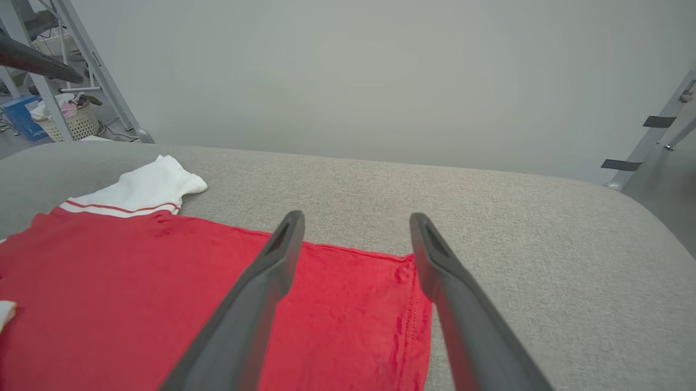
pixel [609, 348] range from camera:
189 mm
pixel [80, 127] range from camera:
1254 mm
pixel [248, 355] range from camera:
60 mm
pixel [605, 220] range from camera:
292 mm
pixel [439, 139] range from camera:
554 mm
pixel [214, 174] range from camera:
371 mm
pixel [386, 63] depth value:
481 mm
